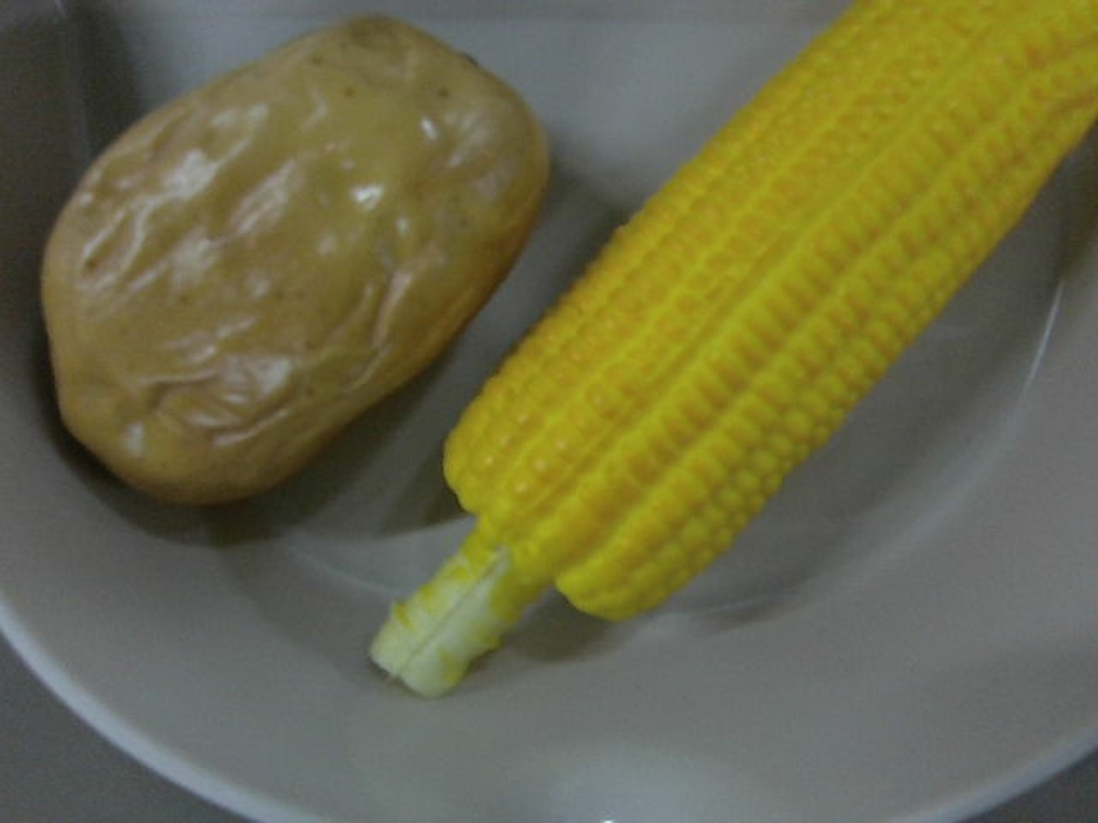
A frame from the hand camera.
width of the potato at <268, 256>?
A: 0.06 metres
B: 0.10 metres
A

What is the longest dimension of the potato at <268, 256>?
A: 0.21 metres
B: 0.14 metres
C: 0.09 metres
C

